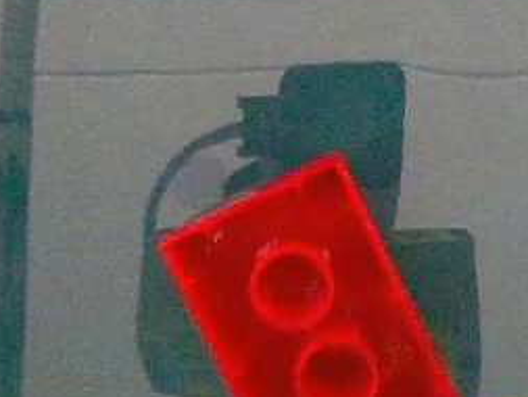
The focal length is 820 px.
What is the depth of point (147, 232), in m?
0.15
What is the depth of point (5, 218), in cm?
15.0
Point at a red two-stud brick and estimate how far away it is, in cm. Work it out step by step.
Position in the image: (301, 308)
Endpoints: (224, 379), (406, 290)
Size in the image = sqrt((406 - 224)^2 + (379 - 290)^2) = 203 px
Actual size: about 3.2 cm
Depth = focal length * actual size / size in the image = 820 * 3.2 / 203 = 12.9 cm
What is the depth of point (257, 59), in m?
0.15
